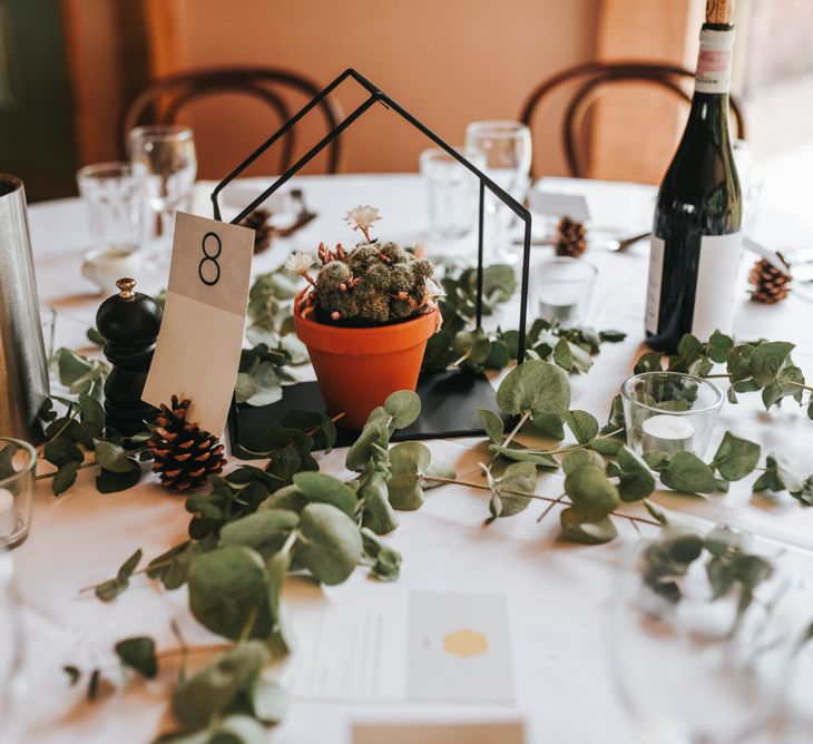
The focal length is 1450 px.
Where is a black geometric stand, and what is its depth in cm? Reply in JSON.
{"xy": [432, 421], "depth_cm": 117.2}
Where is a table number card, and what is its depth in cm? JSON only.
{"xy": [202, 319], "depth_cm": 109.7}
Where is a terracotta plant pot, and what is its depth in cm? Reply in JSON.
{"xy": [364, 361], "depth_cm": 112.0}
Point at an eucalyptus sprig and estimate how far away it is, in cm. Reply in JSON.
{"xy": [276, 548], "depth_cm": 95.3}
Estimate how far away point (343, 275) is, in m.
1.098
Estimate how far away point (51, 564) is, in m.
1.002
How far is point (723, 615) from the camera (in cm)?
80.7
